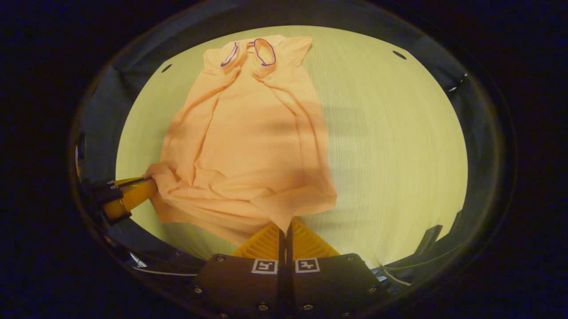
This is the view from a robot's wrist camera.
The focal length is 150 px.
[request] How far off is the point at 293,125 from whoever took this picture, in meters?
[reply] About 0.165 meters.
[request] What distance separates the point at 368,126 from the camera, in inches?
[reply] About 6.2 inches.
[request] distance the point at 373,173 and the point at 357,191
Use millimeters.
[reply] About 34 millimeters.
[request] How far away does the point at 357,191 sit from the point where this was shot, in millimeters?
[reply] About 152 millimeters.
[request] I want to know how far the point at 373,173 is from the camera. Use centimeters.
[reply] About 15.2 centimeters.
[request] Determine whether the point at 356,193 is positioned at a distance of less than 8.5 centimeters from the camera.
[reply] Nope.
